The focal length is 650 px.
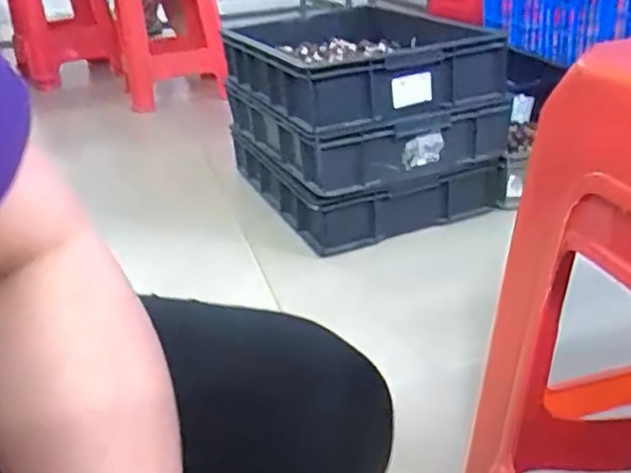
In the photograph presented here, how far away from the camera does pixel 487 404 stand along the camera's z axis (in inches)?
24.16

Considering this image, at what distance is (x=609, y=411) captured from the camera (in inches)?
23.85

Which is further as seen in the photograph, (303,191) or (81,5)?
(81,5)

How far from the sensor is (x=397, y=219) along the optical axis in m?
1.217

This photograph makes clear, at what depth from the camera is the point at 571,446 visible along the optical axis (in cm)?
58.5

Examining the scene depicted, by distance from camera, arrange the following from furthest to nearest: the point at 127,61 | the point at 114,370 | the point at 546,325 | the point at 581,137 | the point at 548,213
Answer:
the point at 127,61 > the point at 546,325 > the point at 548,213 > the point at 581,137 > the point at 114,370

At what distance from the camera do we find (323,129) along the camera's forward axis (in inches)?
42.87

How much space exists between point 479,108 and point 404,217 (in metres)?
0.238

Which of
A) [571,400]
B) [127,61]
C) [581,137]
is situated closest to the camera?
[581,137]

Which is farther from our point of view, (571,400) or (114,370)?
(571,400)

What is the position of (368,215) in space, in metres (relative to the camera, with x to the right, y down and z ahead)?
(0.098, -0.038, 1.202)

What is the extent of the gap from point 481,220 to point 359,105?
39.1cm

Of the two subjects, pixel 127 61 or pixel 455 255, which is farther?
pixel 127 61

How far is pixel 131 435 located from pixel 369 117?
0.907 metres

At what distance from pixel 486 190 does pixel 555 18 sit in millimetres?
735

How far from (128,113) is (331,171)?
4.575 feet

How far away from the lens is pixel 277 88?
3.800 feet

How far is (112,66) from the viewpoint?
2.314 m

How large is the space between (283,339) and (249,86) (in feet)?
3.368

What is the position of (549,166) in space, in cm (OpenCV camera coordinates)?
(15.1, -4.5, 41.9)

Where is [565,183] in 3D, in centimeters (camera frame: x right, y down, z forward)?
(16.0, -3.3, 41.4)

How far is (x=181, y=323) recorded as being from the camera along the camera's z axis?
0.356 metres

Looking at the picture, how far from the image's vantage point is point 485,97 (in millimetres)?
1177
